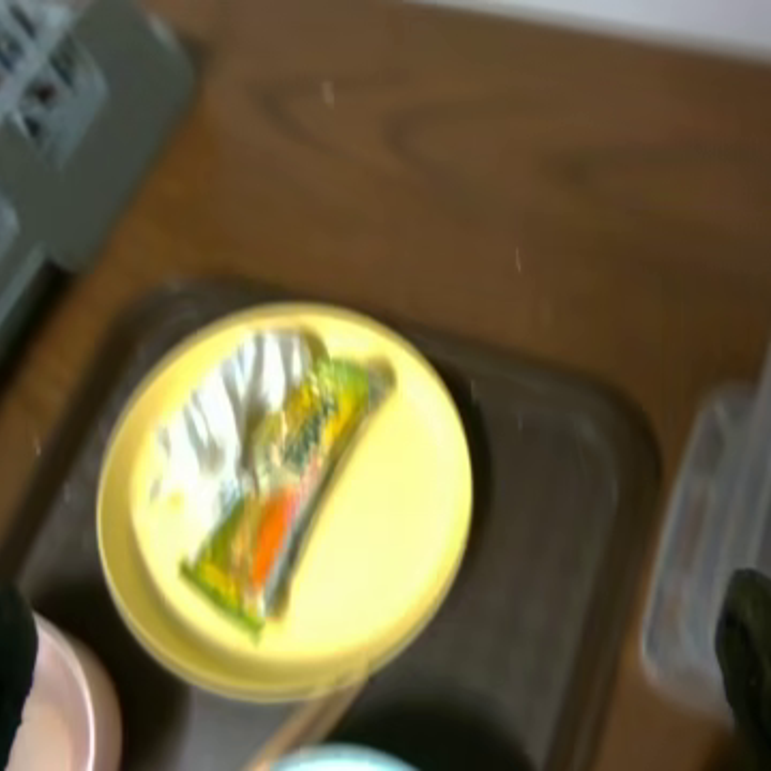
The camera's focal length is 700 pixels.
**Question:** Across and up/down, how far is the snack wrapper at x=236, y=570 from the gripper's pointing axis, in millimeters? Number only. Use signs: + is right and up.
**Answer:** (-62, -151)

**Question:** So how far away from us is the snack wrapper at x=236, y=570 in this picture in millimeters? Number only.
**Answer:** 336

